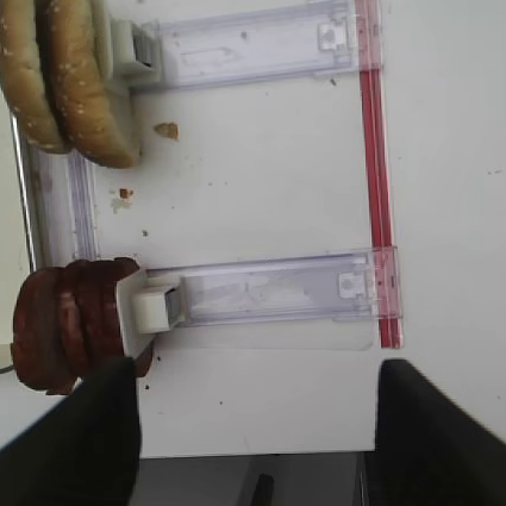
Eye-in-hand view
Checking alignment with the red strip located at (x=370, y=86): does the arm go left or right?
[A] left
[B] right
=> B
how far in front of the tool tip is the red strip located at (x=370, y=86), along the approach
[A] 328 mm
[B] 212 mm
[C] 89 mm
[D] 137 mm
=> B
how far up or down should you move the gripper, in its own frame, to line up on the red strip located at (x=370, y=86)?
[A] 39 mm up
[B] 39 mm down
=> A
